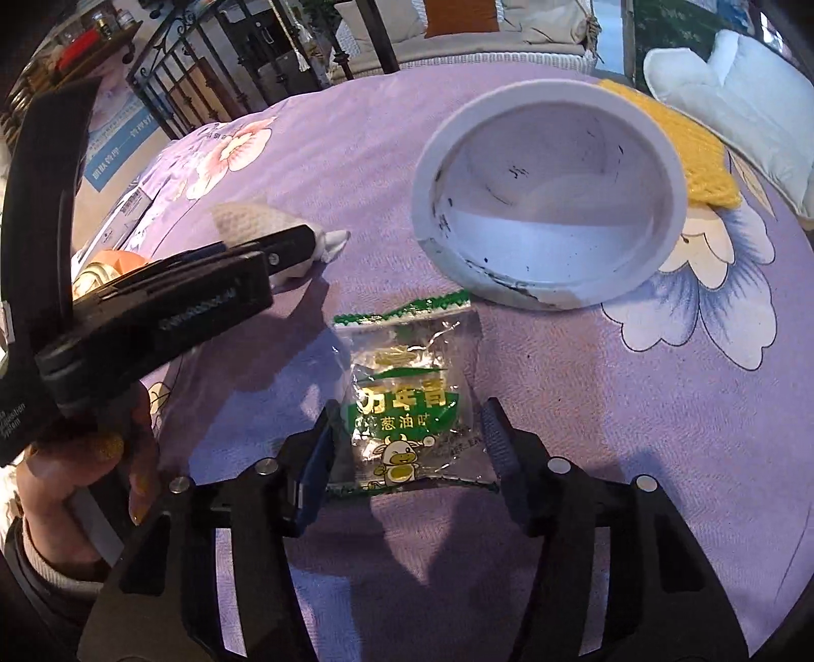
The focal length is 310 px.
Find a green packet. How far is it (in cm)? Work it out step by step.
Location: (411, 359)
Edge pixels: (399, 308), (412, 488)
Span in pixels = sqrt((412 - 399)**2 + (488 - 308)**2) = 180 px
True span ~ 6.6 cm
Distance = focal length * true span / span in pixels = 310 * 6.6 / 180 = 11.4 cm
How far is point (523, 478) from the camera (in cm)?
7.1
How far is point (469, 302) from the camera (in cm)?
11.9
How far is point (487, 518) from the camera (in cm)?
8.9
